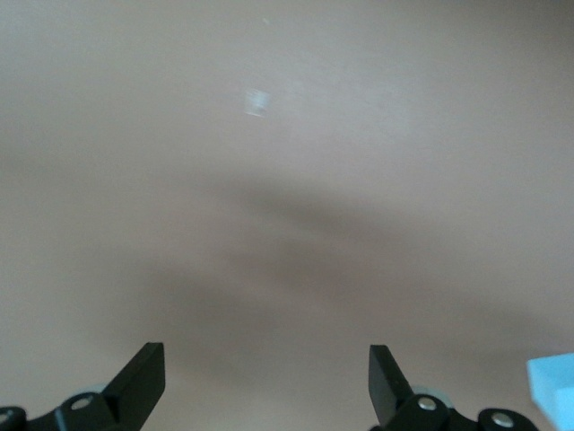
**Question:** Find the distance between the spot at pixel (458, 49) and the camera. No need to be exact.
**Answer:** 0.39 meters

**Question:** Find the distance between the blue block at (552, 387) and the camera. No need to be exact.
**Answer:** 0.43 meters

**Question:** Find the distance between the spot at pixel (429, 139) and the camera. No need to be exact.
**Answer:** 0.42 meters

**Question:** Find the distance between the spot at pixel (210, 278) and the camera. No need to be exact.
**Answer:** 0.49 meters

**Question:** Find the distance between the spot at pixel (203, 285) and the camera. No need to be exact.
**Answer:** 0.49 meters

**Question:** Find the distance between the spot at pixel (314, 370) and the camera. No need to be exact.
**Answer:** 0.50 meters

